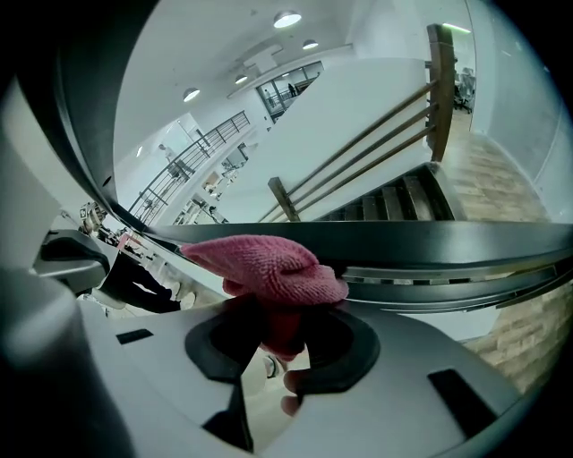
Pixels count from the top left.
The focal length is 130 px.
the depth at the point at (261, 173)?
about 204 cm
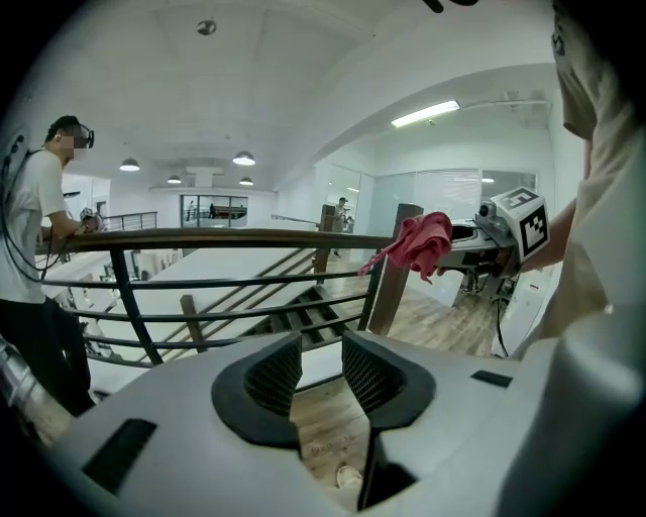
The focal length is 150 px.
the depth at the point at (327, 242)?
about 75 cm
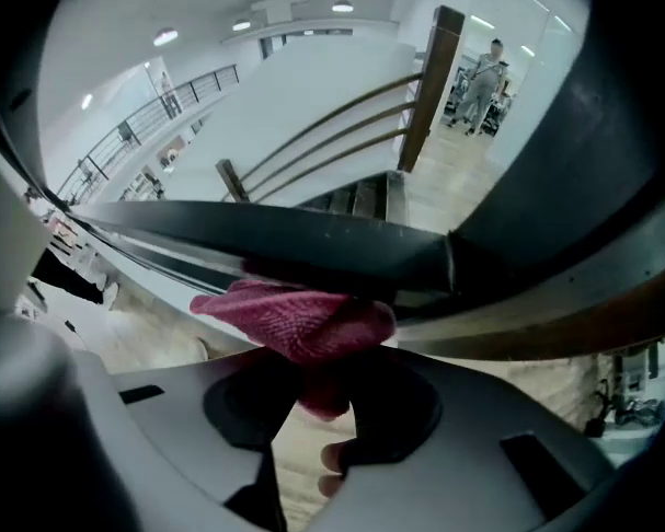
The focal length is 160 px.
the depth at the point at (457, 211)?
about 132 cm
